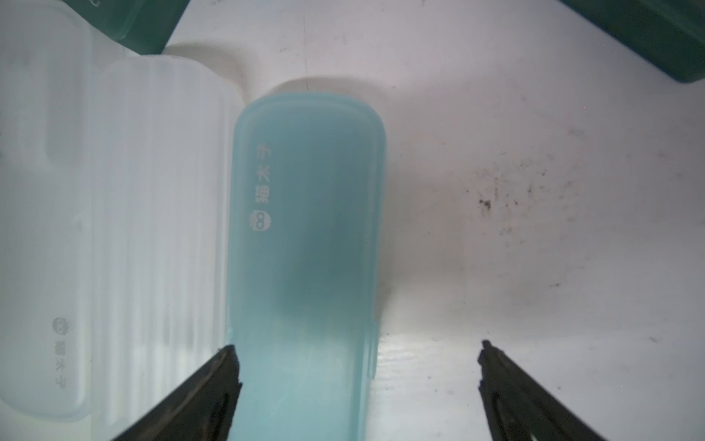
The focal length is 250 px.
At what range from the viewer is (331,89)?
0.413 feet

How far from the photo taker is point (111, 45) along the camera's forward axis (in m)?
0.141

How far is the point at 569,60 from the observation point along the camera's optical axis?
0.112m

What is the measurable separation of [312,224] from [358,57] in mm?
81

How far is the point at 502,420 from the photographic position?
0.076 meters

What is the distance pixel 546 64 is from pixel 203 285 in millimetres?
203

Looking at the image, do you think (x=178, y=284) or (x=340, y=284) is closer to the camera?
(x=340, y=284)

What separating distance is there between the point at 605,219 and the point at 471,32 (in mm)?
102

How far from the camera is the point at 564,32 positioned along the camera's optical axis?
0.112 meters

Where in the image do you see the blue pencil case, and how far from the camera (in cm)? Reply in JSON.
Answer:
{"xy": [305, 229], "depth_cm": 11.3}

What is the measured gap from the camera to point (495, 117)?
0.117 meters

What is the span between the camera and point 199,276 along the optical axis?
0.140 metres

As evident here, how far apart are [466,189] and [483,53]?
60 millimetres

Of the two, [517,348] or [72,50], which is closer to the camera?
[517,348]

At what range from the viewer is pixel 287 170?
0.113 meters

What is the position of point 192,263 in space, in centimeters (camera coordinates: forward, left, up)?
(14.0, 9.1, -2.3)

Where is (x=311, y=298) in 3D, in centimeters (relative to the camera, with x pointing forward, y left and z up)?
(11.5, 1.9, -3.4)
